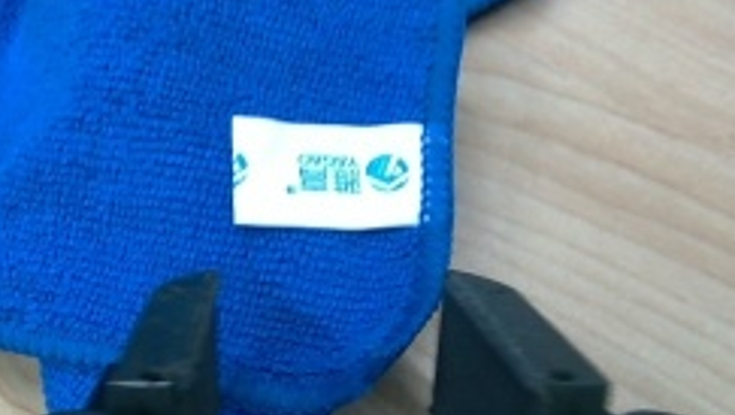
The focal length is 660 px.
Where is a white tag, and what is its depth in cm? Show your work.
Location: (325, 177)
Edges: (235, 170), (422, 178)
Apparent size = √((422 - 235)² + (178 - 170)²) = 187 px
Actual size ≈ 3.6 cm
Depth = focal length × actual size / apparent size = 660 × 3.6 / 187 = 12.7 cm
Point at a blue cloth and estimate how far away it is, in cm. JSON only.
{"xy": [140, 28], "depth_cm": 13.1}
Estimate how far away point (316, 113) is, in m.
0.131
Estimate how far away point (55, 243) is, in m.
0.129
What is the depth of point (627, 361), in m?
0.122
